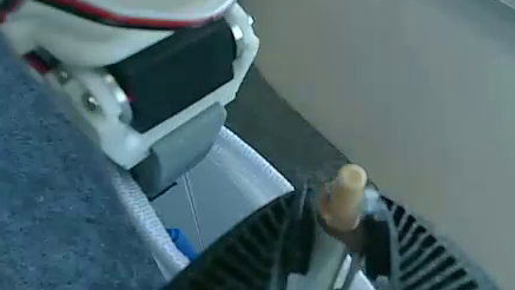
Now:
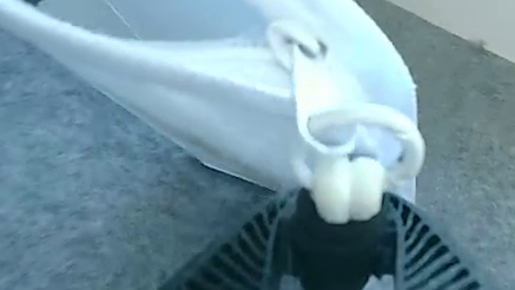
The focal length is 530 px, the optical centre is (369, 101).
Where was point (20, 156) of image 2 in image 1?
[27, 279]
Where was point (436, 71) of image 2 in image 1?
hidden
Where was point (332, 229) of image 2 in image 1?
moved
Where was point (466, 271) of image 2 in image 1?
on the gripper
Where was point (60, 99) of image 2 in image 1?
[73, 228]
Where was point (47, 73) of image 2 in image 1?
[67, 198]
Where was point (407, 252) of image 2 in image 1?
on the gripper
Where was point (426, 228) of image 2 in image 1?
on the gripper
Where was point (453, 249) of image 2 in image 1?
on the gripper
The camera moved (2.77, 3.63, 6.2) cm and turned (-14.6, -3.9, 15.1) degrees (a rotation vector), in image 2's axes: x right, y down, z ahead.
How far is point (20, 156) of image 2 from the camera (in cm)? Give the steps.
Match in image 1: (27, 279)
Lens distortion: small
Without the rotation = (27, 279) rotated by (14.6, 3.9, -15.1) degrees = (131, 204)
Disparity in x = 131 - 20 = 111 px
Pixels from centre = 131 - 369 = -238 px
Depth = (focal length * move right - pixels from centre * move ahead) / disparity = (530 * 2.77 - (-238) * 6.2) / 111 = (1468.1 - (-1475.6)) / 111 = 2943.7 / 111 = 26.5 cm
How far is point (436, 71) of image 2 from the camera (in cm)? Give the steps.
Match in image 1: hidden, so can't triangulate
Depth ~ 41.9 cm
